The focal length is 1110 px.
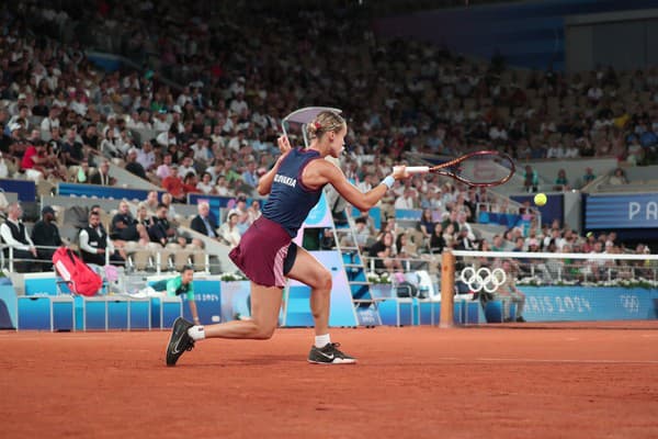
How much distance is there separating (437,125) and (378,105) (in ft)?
7.22

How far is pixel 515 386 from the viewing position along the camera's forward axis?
7027 mm

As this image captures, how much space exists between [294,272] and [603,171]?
28.1 m

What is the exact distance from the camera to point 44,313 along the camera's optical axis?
1742 centimetres

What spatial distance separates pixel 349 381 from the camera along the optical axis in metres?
7.37

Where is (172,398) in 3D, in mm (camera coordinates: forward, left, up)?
(6156, 869, -997)

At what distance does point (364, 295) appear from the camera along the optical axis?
19.5m

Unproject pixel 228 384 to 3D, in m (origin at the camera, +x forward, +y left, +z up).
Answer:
(7.09, 0.64, -1.06)

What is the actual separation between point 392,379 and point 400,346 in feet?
16.3

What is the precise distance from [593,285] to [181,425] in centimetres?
2195

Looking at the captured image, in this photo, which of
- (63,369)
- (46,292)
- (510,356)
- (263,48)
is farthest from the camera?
(263,48)

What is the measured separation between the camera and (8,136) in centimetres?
2108

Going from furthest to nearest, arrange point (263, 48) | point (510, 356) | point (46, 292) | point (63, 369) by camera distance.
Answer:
point (263, 48)
point (46, 292)
point (510, 356)
point (63, 369)

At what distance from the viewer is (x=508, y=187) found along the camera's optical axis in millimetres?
35250

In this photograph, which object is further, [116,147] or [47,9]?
[47,9]

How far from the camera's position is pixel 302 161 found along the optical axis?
29.2 ft

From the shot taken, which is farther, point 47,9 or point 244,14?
point 244,14

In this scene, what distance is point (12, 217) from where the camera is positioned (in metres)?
17.9

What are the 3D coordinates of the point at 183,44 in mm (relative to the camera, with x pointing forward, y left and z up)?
(31703, 4163, 5011)

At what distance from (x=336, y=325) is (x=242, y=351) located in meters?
7.70

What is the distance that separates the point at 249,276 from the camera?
8.79m

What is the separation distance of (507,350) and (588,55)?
3299 cm

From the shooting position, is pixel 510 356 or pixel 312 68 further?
pixel 312 68
